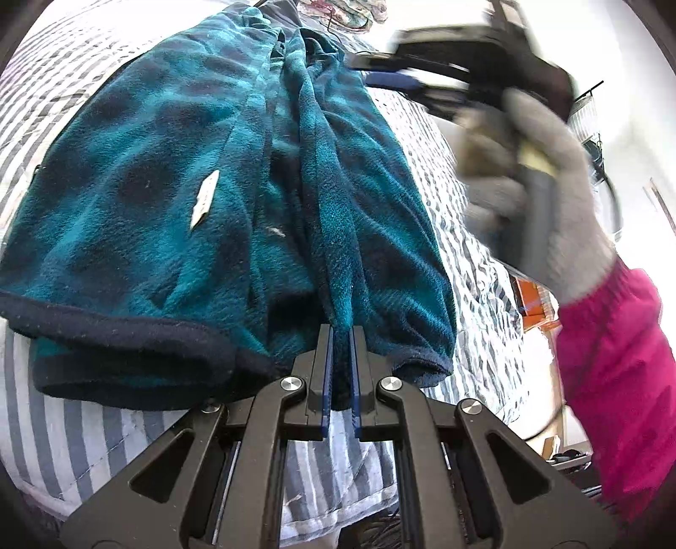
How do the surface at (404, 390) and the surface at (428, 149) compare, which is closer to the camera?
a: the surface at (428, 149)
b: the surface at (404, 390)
b
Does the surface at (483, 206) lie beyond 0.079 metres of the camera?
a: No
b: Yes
b
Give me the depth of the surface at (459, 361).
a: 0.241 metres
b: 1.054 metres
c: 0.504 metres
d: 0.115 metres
a
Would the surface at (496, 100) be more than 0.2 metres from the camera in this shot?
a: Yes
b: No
b
